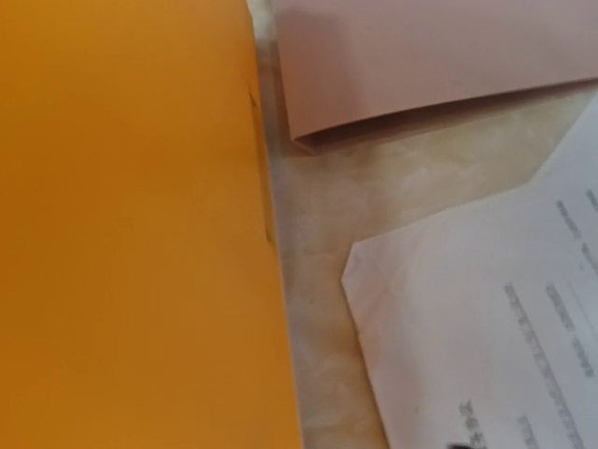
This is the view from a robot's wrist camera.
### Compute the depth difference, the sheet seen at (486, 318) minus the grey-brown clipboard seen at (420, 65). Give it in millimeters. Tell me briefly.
Approximately -86 mm.

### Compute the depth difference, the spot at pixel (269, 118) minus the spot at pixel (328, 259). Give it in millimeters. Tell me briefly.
Approximately 61 mm.

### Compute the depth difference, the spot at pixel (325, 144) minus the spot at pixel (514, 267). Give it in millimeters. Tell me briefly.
Approximately 69 mm.

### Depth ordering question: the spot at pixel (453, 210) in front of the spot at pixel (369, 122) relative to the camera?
Yes.

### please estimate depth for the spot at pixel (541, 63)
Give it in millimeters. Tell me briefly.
Looks like 266 mm.

